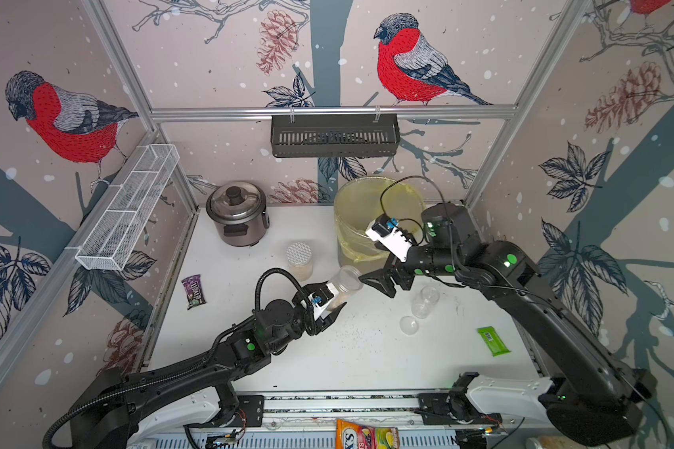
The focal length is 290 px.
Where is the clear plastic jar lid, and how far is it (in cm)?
(407, 325), 90.3 cm
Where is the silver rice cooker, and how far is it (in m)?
(237, 209), 0.987 m
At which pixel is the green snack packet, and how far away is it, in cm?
(497, 347), 84.5 cm
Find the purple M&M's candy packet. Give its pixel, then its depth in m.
(195, 297), 0.947 m
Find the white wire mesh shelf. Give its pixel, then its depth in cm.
(157, 160), 94.8 cm
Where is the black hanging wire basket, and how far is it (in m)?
(316, 135), 1.080 m
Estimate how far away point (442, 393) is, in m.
0.78
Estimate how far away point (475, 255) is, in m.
0.47
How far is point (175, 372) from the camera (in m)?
0.47
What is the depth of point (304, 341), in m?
0.87
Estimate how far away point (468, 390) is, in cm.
63.5
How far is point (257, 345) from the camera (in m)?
0.59
